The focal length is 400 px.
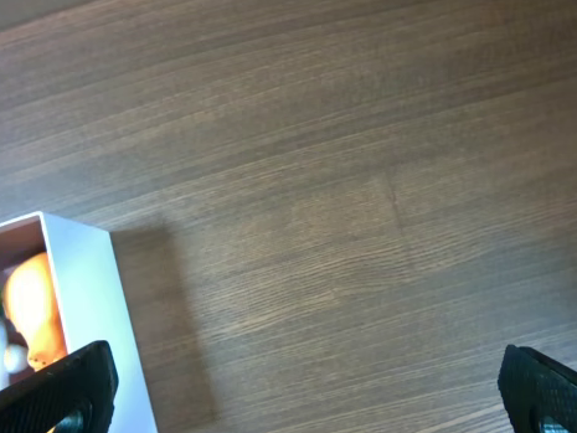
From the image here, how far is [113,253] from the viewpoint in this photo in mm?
385

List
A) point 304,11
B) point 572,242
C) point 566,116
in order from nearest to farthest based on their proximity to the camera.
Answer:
point 572,242, point 566,116, point 304,11

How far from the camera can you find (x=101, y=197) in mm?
401

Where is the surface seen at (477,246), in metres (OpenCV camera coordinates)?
(0.170, 0.027, 0.350)

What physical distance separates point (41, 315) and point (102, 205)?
12.0 cm

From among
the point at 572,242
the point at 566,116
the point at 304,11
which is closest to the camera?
the point at 572,242

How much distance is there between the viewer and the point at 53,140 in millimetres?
420

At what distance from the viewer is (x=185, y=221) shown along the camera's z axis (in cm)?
38.6

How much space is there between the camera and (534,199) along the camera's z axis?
0.353 m

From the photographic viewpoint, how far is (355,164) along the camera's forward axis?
379 millimetres

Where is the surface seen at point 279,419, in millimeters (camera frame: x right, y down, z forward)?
(-7, 171, 339)

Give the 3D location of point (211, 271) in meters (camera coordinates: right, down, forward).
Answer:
(-0.069, 0.050, 0.373)

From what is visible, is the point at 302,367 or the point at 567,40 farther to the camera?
the point at 567,40

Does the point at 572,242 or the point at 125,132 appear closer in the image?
the point at 572,242

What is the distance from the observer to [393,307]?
1.140 feet

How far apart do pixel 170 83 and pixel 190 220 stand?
5.77 inches

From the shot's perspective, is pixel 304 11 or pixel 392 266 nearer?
pixel 392 266

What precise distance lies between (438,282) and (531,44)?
262mm

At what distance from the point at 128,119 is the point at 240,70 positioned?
12.3cm

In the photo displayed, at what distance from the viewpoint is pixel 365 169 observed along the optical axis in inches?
14.86

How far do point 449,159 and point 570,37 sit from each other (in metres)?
0.184

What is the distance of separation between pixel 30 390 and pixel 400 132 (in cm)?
36.3

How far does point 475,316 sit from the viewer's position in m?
0.338
